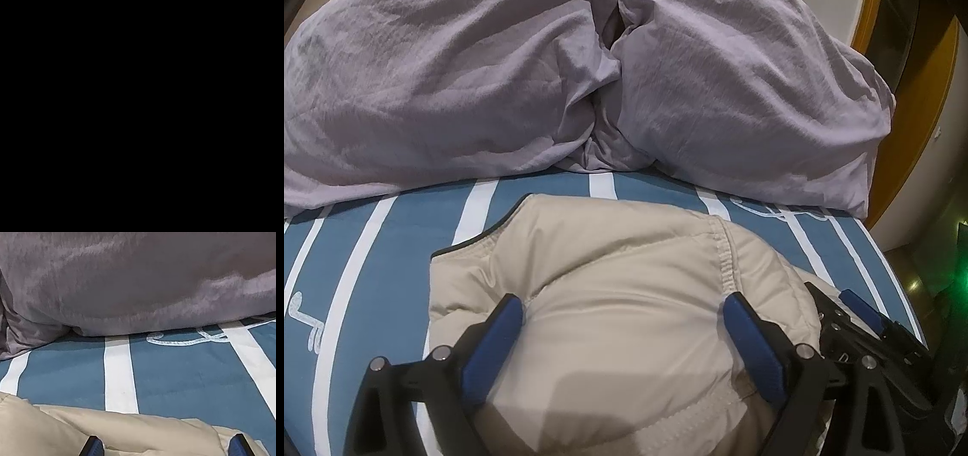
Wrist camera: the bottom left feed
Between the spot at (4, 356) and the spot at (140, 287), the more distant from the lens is the spot at (4, 356).
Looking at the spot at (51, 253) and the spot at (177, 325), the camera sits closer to the spot at (51, 253).
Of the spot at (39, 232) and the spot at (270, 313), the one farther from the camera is the spot at (270, 313).
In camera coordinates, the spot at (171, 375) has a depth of twenty-three centimetres.
